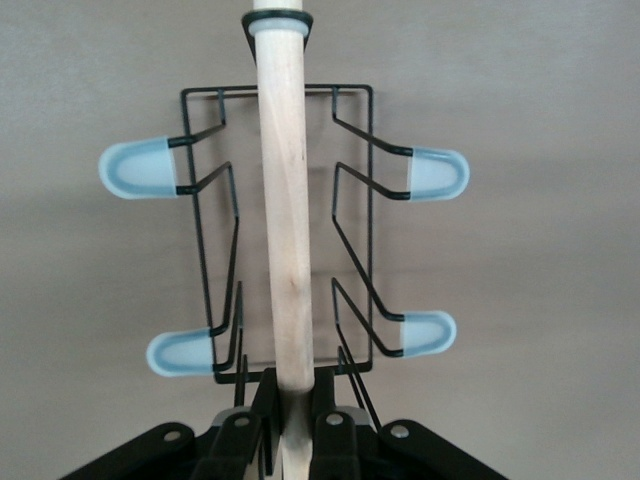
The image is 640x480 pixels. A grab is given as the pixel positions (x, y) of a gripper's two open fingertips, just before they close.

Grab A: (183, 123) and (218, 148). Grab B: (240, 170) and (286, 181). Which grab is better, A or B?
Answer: A

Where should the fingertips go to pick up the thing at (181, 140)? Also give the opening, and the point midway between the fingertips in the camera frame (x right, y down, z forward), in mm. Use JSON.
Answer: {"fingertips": [[178, 122], [226, 136]], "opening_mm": 35, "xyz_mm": [-88, -83, 280]}

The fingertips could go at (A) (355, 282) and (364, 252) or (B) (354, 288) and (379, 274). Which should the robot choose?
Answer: B

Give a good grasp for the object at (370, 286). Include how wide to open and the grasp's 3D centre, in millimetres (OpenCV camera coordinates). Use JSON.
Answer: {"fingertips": [[345, 276], [373, 259]], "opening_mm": 27, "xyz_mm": [31, 20, 327]}

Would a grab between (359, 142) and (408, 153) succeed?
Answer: Yes

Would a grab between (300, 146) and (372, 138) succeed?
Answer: No

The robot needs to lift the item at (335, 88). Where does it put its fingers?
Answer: [[348, 140], [419, 136]]

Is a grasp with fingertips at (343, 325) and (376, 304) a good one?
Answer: No

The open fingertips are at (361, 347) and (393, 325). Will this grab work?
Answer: Yes

